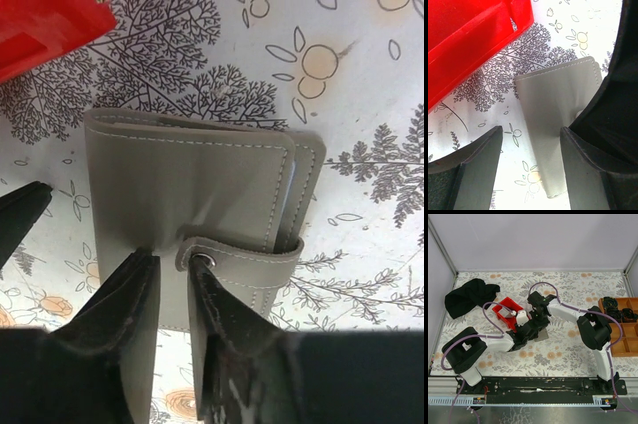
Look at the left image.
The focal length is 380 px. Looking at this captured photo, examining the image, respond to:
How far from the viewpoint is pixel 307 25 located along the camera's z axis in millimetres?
113

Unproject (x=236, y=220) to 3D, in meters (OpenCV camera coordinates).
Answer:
(0.009, 0.003, 0.147)

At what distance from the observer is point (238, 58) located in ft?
0.39

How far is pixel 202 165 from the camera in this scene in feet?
0.45

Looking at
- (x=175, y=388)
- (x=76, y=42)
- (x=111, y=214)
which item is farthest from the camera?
(x=175, y=388)

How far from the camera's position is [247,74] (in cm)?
12.3

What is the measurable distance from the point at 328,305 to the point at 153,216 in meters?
0.09

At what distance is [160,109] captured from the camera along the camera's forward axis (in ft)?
0.43

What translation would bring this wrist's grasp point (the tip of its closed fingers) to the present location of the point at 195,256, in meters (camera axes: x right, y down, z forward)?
(0.009, -0.003, 0.003)

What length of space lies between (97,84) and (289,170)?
7.2 cm

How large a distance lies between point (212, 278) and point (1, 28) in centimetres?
8.4

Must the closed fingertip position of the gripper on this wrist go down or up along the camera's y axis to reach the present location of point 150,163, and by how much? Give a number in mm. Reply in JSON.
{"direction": "up", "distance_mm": 38}

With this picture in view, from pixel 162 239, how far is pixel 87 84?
67mm

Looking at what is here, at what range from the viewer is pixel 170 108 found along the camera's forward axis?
132mm

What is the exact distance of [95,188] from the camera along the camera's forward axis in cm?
15.1

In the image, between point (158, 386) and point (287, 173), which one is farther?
point (158, 386)

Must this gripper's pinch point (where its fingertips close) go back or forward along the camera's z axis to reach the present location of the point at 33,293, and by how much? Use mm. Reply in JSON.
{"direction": "forward", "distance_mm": 52}

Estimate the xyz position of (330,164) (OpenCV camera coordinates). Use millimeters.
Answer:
(41, -17, 139)

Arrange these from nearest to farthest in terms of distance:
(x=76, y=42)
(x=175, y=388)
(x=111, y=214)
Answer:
(x=76, y=42) → (x=111, y=214) → (x=175, y=388)

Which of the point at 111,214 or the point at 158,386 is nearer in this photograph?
the point at 111,214

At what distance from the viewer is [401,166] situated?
5.39 inches

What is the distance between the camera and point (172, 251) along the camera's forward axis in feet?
0.52

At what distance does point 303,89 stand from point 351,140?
0.03 m

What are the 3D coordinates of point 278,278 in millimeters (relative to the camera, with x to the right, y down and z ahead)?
(26, 26, 154)

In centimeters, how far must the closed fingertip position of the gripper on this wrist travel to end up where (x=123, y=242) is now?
2.9

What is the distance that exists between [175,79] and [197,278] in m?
0.07

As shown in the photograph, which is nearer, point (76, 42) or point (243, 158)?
point (76, 42)
